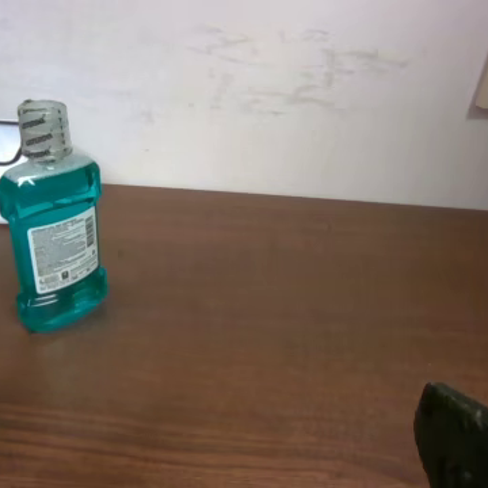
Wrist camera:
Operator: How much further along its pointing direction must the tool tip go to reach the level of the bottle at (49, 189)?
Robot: 22.0 cm.
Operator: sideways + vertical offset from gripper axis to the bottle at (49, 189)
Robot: Left: 10.6 cm and down: 2.2 cm.
